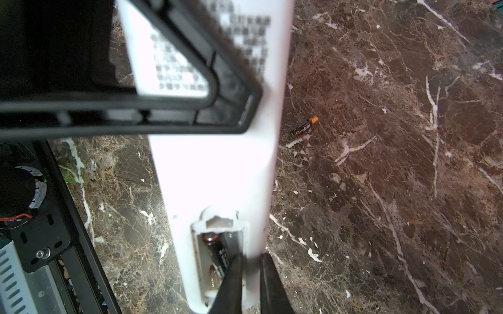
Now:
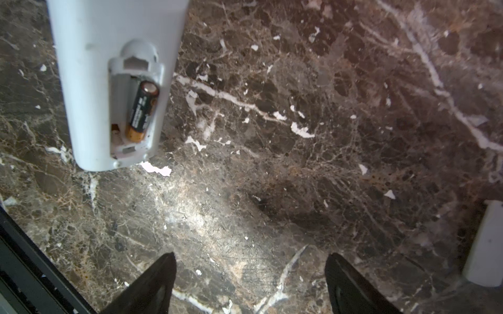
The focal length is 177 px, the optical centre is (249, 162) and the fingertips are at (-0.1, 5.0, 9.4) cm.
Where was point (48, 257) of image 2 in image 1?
[114, 291]
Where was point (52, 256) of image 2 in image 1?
[117, 291]
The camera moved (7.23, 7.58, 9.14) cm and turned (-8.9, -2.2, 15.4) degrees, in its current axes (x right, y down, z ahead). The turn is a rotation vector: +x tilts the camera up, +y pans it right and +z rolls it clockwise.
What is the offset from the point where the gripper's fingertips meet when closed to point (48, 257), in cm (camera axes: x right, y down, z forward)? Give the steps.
Match in image 1: (114, 291)
Lens distortion: small
With the camera's turn undone = (114, 291) rotated by (8.9, 2.2, -15.4) degrees = (168, 276)
Shift in x = 168 − 48 = 120 px
Pixels from centre = 168 − 249 = -81 px
Depth = (focal length × move right − pixels from centre × move ahead) / shift = (177 × 7.23 − (-81) × 9.14) / 120 = (1279.71 − (-740.34)) / 120 = 2020.05 / 120 = 16.8 cm
Right of the camera ≈ -19.2 cm
Down from the camera ≈ 8.4 cm
Offset = (right, down, depth) − fingertips = (-19.2, 8.4, 16.8) − (-0.1, 5.0, 9.4) = (-19.1, 3.4, 7.4) cm
Would the fingertips close on that exact spot? no
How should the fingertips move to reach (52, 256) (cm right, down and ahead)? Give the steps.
Match in image 1: (117, 291)
Lens distortion: small
With the camera's turn undone = (117, 291) rotated by (8.9, 2.2, -15.4) degrees = (170, 276)
Shift in x = 170 − 52 = 118 px
Pixels from centre = 170 − 249 = -79 px
Depth = (focal length × move right − pixels from centre × move ahead) / shift = (177 × 7.23 − (-79) × 9.14) / 118 = (1279.71 − (-722.06)) / 118 = 2001.77 / 118 = 17.0 cm
Right of the camera ≈ -19.1 cm
Down from the camera ≈ 8.3 cm
Offset = (right, down, depth) − fingertips = (-19.1, 8.3, 17.0) − (-0.1, 5.0, 9.4) = (-19.0, 3.3, 7.6) cm
Would the fingertips close on that exact spot? no
